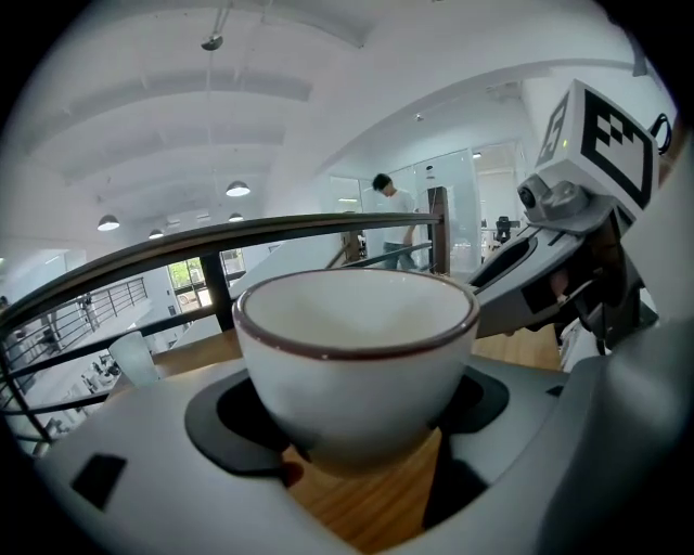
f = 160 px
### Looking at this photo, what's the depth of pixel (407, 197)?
1.5 m

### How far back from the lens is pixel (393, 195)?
1.5 m

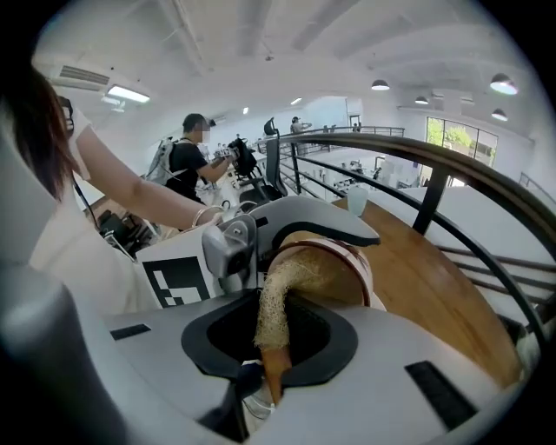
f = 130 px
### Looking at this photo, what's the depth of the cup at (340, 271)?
0.1 m

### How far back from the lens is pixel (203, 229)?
0.1 m

